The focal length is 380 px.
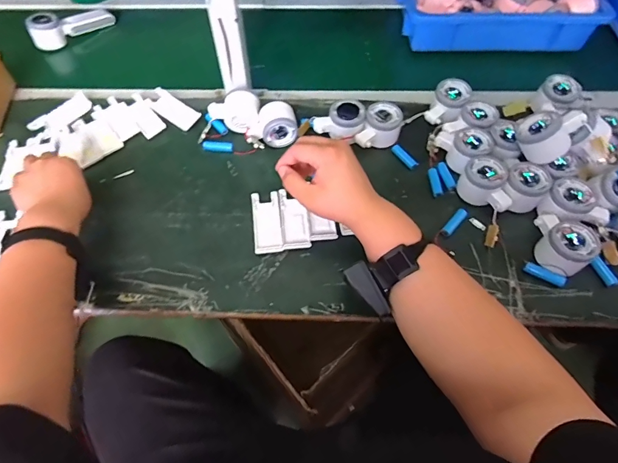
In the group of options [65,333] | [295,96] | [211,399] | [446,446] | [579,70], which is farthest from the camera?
[579,70]

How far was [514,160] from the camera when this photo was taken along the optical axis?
582 mm

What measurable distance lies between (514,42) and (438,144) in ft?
0.97

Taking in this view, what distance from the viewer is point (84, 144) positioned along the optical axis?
63.8 centimetres

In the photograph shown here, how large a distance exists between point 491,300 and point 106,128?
0.66m

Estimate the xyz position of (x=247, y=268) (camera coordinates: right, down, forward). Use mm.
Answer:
(-85, 51, 524)

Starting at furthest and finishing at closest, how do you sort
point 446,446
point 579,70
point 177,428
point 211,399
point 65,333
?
point 579,70, point 211,399, point 177,428, point 446,446, point 65,333

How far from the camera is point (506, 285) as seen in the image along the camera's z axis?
0.51 m

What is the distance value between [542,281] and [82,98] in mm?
793

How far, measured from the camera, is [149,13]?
86.5 centimetres

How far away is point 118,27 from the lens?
2.788ft

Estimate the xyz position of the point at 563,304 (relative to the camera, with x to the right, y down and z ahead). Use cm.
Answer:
(35.3, 10.1, 53.7)

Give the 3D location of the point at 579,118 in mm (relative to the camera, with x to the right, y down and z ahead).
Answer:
(366, -154, 521)

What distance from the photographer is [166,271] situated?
1.703 ft

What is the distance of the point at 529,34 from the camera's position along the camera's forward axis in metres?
0.71

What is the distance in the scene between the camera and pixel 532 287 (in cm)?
50.2

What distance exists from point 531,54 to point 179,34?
0.79m

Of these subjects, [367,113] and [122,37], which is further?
[122,37]

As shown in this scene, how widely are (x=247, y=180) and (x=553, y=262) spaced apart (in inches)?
17.69

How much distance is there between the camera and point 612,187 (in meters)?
0.53

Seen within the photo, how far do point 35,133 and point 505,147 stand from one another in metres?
0.77

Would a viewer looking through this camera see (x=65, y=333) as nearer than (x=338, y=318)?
Yes
